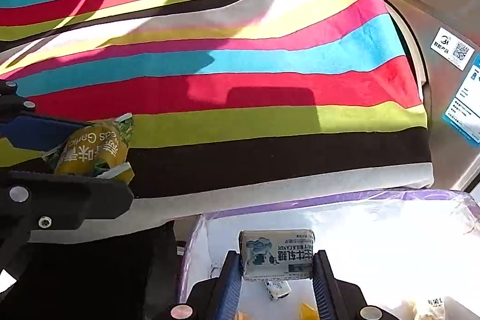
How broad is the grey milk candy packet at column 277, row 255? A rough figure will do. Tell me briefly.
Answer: Around 30 mm, I'd say.
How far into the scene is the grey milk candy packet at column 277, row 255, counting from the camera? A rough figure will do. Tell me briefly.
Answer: I'd estimate 114 mm.
